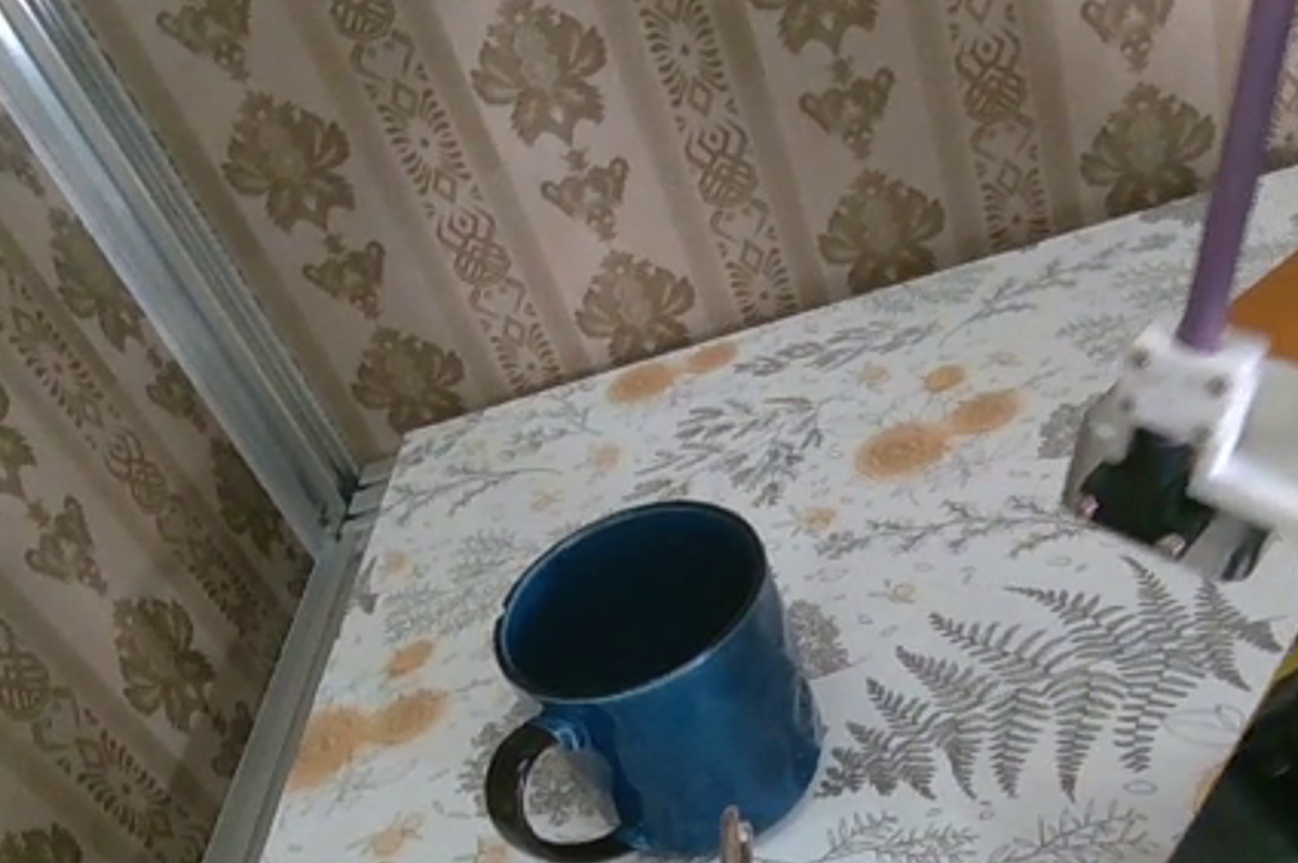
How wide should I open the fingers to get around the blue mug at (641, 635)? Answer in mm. 92 millimeters
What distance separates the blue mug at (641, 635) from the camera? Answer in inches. Somewhere near 16.3 inches.
